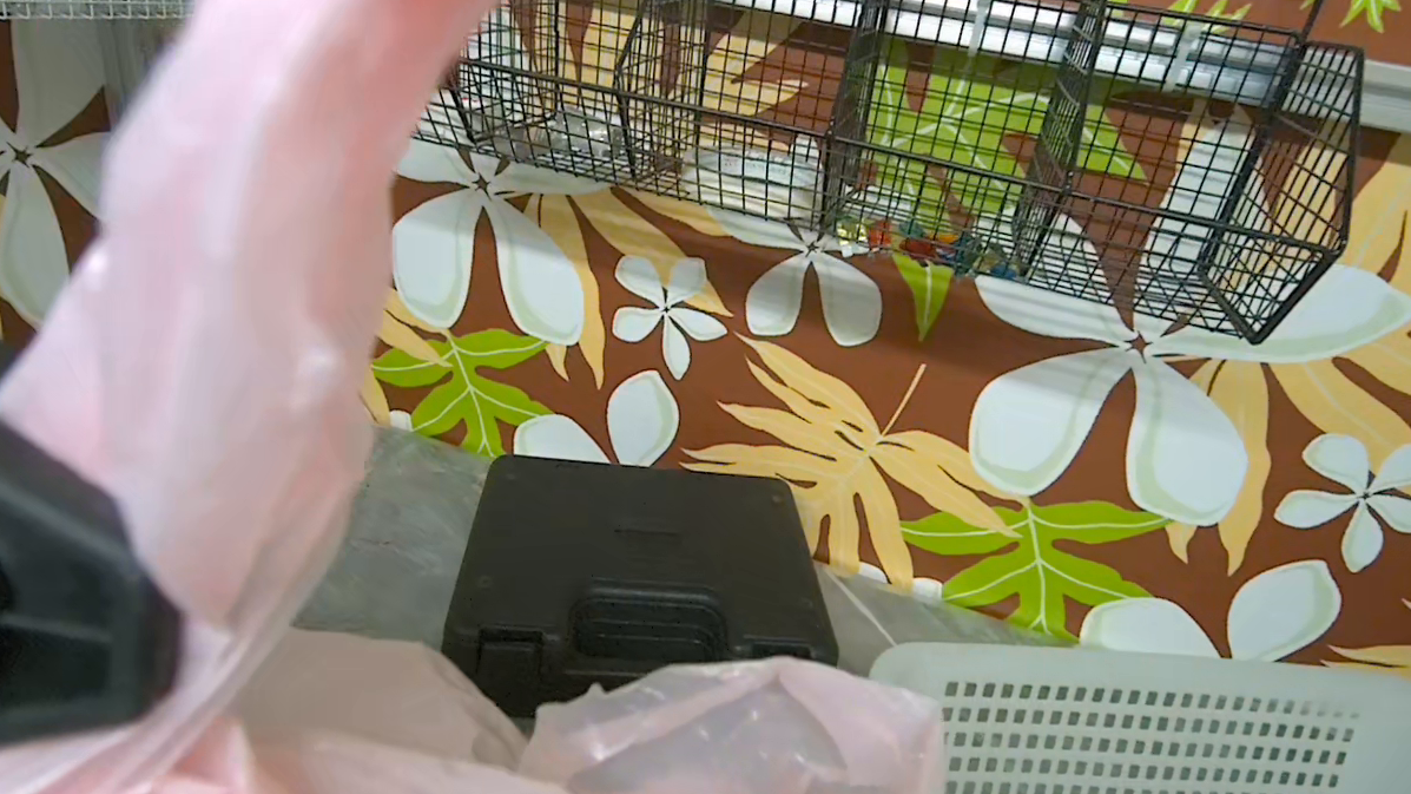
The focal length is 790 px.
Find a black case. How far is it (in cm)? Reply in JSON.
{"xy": [628, 573], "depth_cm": 49.8}
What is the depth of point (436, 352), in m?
0.721
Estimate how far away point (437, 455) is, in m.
0.705
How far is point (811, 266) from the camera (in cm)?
59.1
